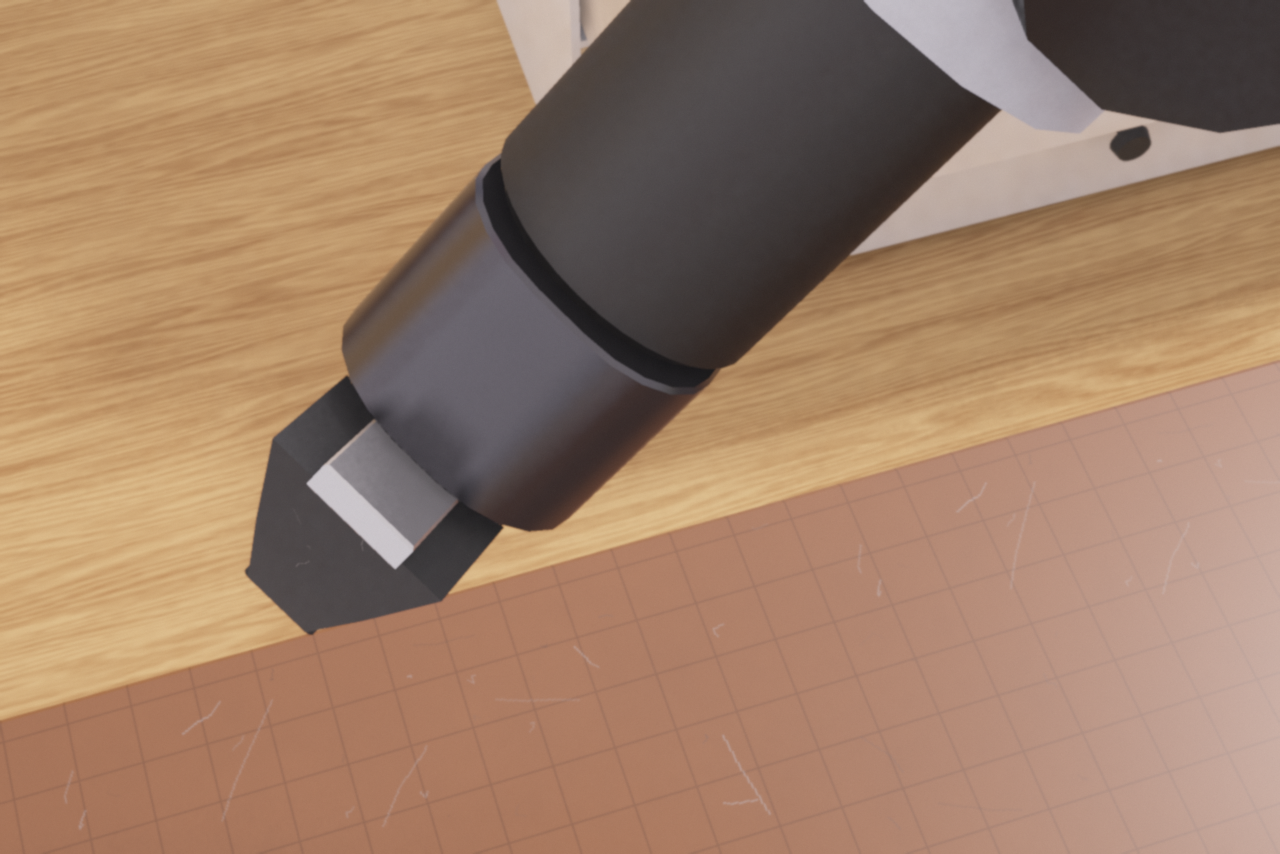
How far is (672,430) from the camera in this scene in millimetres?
1440

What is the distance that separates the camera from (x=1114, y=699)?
0.583 meters

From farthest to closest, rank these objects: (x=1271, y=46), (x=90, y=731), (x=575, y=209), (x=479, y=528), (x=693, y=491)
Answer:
(x=693, y=491), (x=90, y=731), (x=479, y=528), (x=575, y=209), (x=1271, y=46)

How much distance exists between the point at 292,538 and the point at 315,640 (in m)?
0.212

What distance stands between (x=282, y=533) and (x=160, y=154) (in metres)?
1.228

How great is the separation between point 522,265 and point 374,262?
1165 millimetres

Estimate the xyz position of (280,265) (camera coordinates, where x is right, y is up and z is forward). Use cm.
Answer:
(-24.7, 11.1, 151.1)

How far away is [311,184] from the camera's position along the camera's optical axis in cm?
154.9

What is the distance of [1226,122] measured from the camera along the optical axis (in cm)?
33.0

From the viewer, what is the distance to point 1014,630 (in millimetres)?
594

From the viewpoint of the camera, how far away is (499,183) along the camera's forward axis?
0.375 m

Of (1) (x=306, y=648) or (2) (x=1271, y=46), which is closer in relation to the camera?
(2) (x=1271, y=46)

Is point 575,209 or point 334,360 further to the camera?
point 334,360

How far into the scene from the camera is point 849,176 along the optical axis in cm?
34.7

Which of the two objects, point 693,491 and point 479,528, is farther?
point 693,491

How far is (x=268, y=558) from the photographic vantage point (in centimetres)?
39.8

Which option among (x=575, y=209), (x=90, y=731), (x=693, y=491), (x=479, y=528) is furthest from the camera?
(x=693, y=491)

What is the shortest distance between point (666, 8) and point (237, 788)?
293 millimetres

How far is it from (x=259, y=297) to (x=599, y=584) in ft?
3.078

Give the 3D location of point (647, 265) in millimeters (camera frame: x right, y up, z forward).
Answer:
(1, 26, 356)

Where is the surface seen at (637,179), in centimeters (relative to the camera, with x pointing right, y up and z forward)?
(0.0, 4.0, 35.2)

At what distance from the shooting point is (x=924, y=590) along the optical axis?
60.1cm

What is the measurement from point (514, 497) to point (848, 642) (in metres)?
0.231
